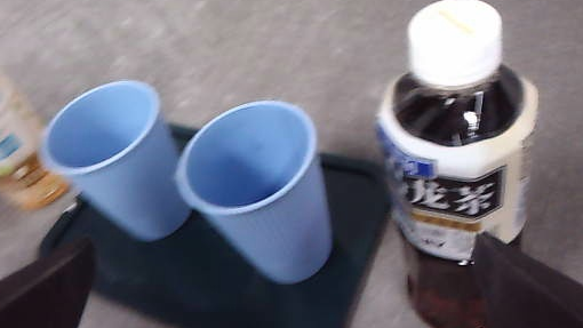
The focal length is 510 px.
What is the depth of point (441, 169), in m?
0.200
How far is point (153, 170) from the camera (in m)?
0.357
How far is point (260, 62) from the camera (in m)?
0.528
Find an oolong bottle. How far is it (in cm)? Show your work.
Pixel: (460, 164)
Endpoints: (384, 159), (528, 175)
Apparent size = √((528 − 384)² + (175 − 159)²) = 145 px
Real size ≈ 5.8 cm
Depth = focal length × real size / apparent size = 510 × 5.8 / 145 = 20.4 cm
